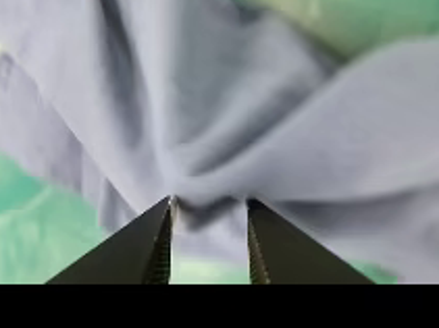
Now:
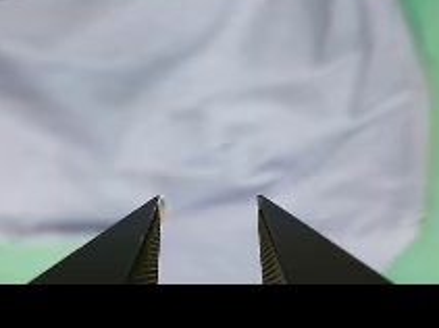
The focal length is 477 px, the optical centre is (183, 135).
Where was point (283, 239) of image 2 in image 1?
on the gripper
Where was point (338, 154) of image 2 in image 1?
out of view
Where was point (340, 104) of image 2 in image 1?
out of view
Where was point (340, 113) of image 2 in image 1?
out of view
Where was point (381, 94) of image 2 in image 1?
out of view
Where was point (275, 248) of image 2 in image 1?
on the gripper
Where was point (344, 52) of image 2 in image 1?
out of view
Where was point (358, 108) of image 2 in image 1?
out of view
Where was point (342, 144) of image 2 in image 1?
out of view
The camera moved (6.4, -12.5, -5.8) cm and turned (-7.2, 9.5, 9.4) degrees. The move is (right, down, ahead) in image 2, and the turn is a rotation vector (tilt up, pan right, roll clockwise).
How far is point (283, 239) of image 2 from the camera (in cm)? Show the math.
Match in image 1: it moves with the camera, so can't triangulate
Estimated depth ≈ 13.8 cm
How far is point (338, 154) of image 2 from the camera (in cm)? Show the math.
Match in image 1: out of view, so can't triangulate
Estimated depth ≈ 34.3 cm
